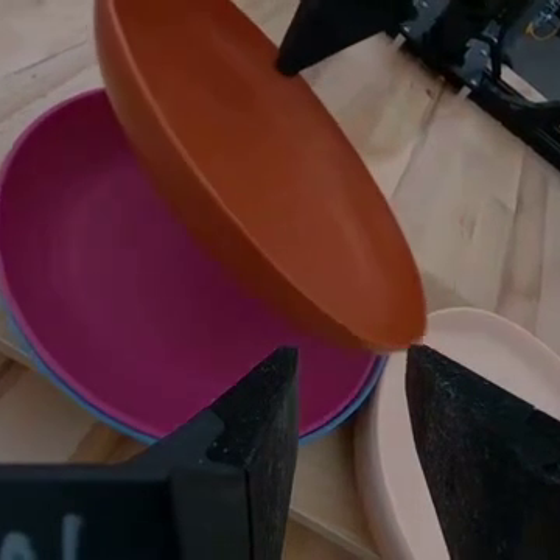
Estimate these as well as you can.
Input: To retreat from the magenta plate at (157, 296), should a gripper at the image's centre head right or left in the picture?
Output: right
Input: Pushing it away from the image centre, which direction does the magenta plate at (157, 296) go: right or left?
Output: left
